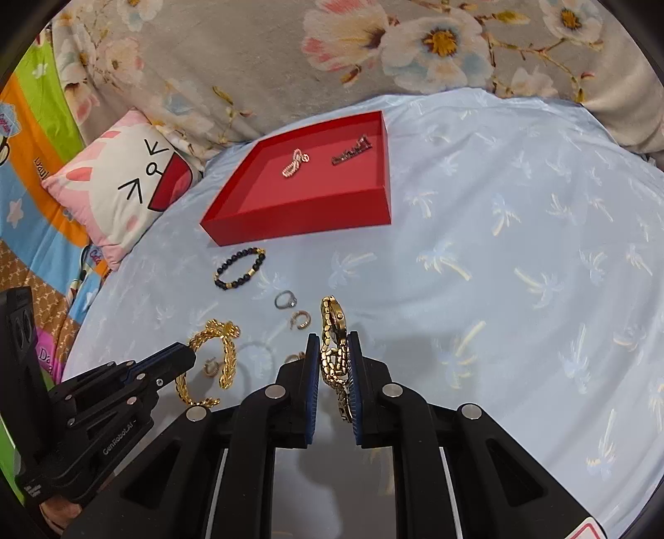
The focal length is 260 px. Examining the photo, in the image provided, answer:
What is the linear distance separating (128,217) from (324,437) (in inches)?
24.63

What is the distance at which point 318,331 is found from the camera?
0.700 feet

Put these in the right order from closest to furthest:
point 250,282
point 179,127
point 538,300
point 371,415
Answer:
point 371,415 < point 538,300 < point 250,282 < point 179,127

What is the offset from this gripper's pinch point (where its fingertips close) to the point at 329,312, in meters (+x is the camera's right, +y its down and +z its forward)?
(-0.003, -0.019, 0.002)

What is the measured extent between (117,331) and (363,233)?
0.417 m

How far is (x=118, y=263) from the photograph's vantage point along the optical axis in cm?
46.5

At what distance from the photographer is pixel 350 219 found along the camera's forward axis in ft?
0.885

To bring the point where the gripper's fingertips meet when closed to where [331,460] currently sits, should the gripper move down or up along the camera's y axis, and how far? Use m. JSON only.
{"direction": "down", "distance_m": 0.089}

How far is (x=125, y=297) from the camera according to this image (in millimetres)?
362

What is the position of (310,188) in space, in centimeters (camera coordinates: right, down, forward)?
(-3.4, -13.0, 35.6)

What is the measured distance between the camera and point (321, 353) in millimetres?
120

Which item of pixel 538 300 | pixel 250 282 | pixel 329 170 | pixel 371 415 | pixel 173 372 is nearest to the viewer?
pixel 371 415

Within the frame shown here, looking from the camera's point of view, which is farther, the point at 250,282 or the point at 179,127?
the point at 179,127

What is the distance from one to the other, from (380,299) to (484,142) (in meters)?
0.297

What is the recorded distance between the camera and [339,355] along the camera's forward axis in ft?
0.392

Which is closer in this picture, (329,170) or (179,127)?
(329,170)

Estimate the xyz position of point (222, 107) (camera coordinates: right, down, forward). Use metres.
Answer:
(-0.267, -0.412, 0.475)

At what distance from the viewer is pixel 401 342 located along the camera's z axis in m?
0.186

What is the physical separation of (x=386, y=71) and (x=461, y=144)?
9.58 inches

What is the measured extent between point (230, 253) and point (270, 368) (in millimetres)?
184

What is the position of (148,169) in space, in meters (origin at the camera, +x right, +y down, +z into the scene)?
(-0.466, -0.275, 0.479)

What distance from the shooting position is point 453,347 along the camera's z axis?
0.556ft

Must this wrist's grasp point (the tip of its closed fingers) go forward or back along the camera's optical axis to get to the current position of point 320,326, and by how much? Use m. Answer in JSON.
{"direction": "forward", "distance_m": 0.087}

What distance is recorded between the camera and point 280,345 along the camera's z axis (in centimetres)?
21.5

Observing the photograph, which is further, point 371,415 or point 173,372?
point 173,372

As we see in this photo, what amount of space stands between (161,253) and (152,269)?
0.125ft

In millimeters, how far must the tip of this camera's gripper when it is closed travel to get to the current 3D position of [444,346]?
92
